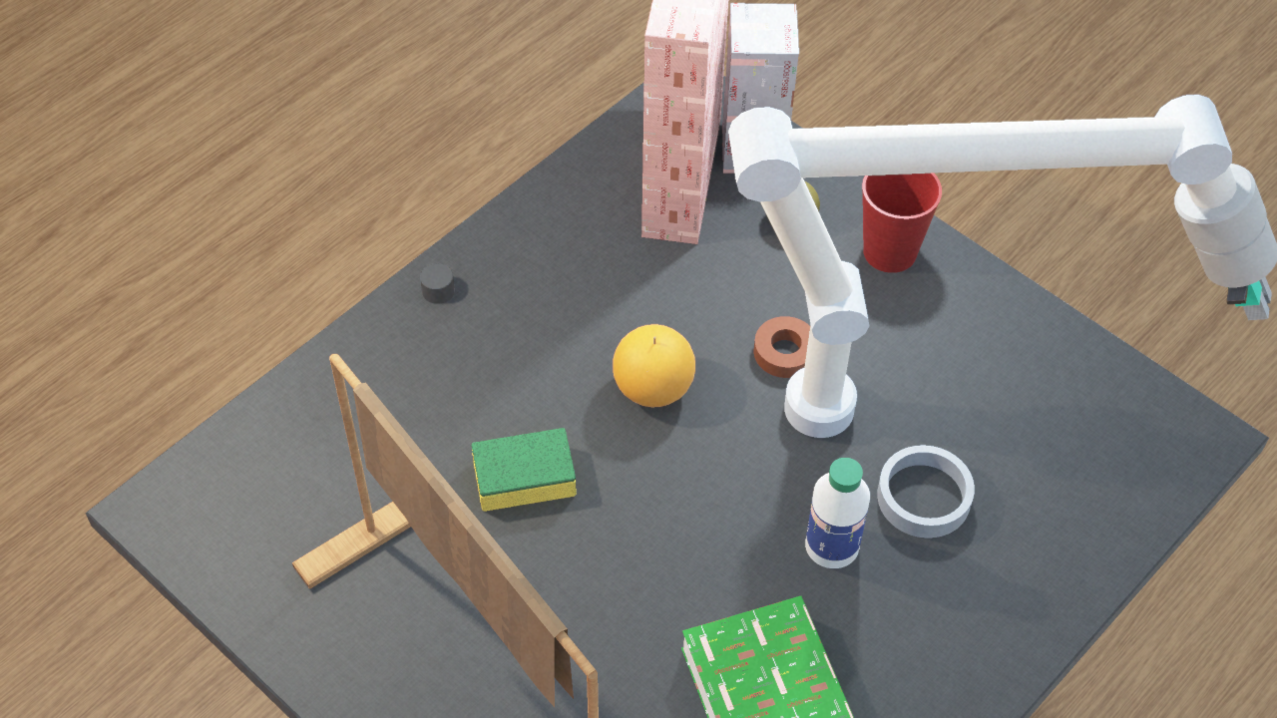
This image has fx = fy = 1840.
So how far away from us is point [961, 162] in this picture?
5.1 ft.
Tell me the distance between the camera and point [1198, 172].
5.3 ft.
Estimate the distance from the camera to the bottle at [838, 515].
5.5 ft.
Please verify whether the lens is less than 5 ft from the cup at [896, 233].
Nope.
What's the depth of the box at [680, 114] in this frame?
6.0 ft.
